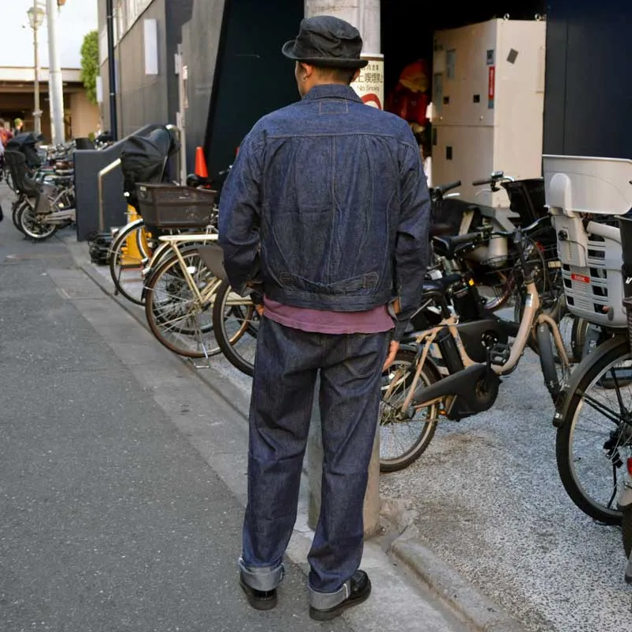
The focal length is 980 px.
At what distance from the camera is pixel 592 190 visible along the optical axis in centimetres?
385

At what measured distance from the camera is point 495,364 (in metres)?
5.07

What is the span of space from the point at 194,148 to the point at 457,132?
14.5 feet

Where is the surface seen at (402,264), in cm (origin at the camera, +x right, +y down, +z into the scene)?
(28, -17, 324)

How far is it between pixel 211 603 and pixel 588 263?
1.95 meters

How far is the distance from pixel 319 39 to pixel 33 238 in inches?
494

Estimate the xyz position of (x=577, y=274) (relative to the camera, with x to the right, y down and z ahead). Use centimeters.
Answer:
(106, -17, 398)

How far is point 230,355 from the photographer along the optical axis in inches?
259

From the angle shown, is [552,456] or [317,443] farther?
[552,456]

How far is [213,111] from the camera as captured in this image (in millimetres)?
11803

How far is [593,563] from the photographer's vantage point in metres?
3.80

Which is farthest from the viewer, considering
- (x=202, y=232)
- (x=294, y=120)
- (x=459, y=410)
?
(x=202, y=232)

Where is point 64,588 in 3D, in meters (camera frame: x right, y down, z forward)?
(-0.94, 1.02, 3.69)

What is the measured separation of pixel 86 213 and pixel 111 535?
33.9 feet

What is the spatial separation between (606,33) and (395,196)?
5.46 metres

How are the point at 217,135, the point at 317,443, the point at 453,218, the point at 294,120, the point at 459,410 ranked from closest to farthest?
the point at 294,120 → the point at 317,443 → the point at 459,410 → the point at 453,218 → the point at 217,135

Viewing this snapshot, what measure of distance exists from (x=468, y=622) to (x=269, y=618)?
0.69 m

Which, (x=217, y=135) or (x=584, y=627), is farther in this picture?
(x=217, y=135)

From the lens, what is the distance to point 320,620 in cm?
343

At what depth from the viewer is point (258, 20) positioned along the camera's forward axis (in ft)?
37.0

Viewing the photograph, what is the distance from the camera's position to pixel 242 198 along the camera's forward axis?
3.13 metres

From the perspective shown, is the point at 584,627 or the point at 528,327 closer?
the point at 584,627

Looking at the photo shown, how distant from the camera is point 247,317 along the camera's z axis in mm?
6793
